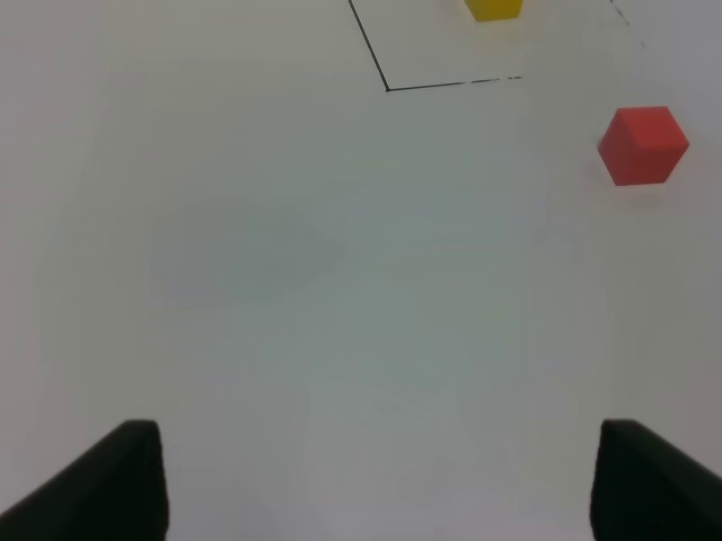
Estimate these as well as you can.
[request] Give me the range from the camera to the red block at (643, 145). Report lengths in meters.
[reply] Along the camera's viewing axis, the red block at (643, 145) is 0.450 m out.
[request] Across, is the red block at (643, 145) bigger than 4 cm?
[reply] yes
